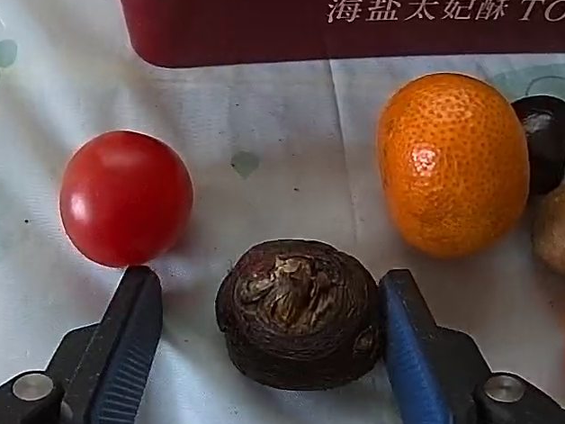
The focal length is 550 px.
camera range to the small orange at x=451, y=139 ... 108mm.
straight-line distance the dark brown wrinkled fruit at x=296, y=309 to the small orange at x=451, y=139 ... 46mm.
width (the dark brown wrinkled fruit at x=296, y=309) ... 34mm.
